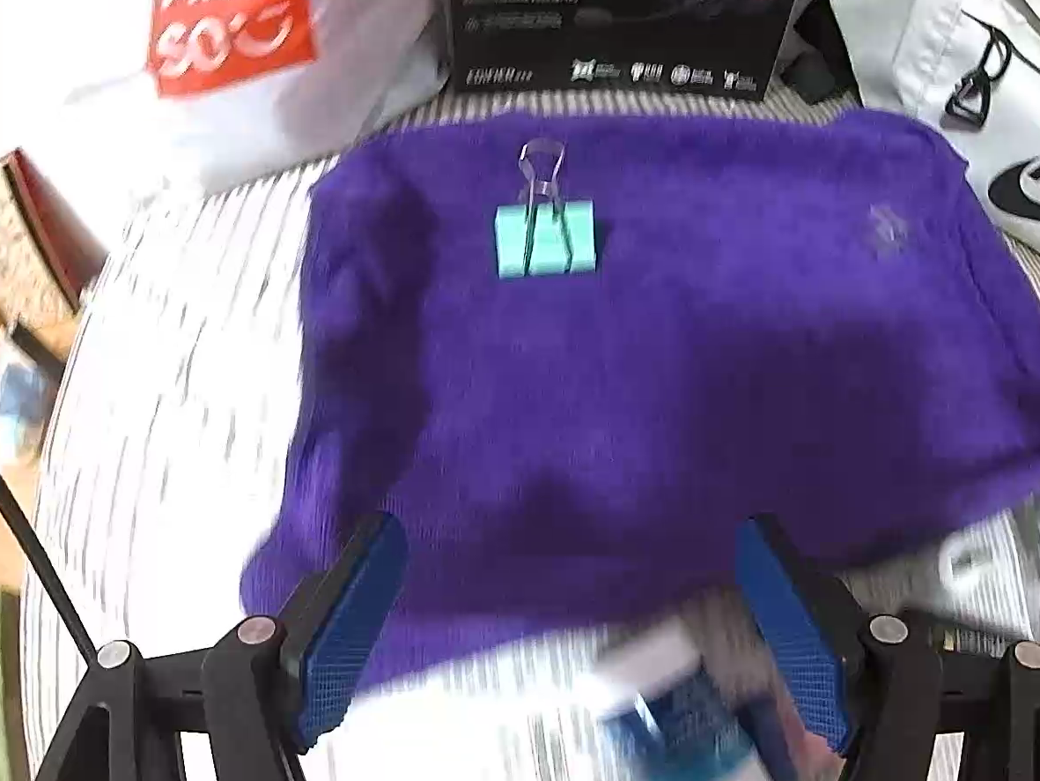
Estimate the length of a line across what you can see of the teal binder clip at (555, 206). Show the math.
Physical size ~ 4.0 cm
Edge pixels: (498, 210), (591, 204)
Size in pixels = sqrt((591 - 498)**2 + (210 - 204)**2) = 93 px
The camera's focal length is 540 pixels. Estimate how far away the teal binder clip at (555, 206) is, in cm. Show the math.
Depth = focal length * physical size / size in pixels = 540 * 4.0 / 93 = 23.2 cm
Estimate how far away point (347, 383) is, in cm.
16.0
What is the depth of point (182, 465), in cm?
18.2
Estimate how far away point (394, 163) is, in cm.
22.6
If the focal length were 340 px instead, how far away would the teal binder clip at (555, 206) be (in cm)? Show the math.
Depth = focal length * physical size / size in pixels = 340 * 4.0 / 93 = 14.6 cm
